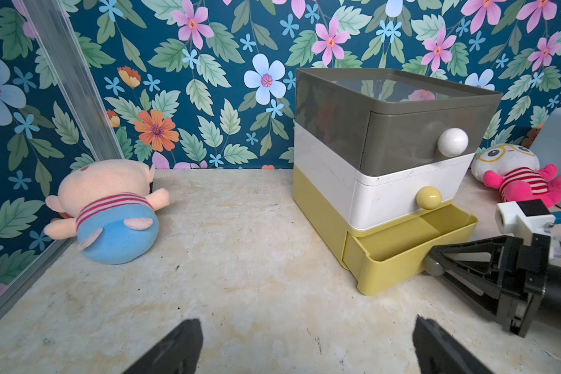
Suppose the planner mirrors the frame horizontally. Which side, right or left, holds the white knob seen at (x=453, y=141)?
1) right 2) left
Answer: 2
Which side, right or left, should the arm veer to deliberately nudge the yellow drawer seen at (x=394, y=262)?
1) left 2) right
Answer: 2
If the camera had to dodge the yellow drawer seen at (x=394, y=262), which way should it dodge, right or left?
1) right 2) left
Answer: 2
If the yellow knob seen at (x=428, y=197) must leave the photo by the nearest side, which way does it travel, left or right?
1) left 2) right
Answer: 2
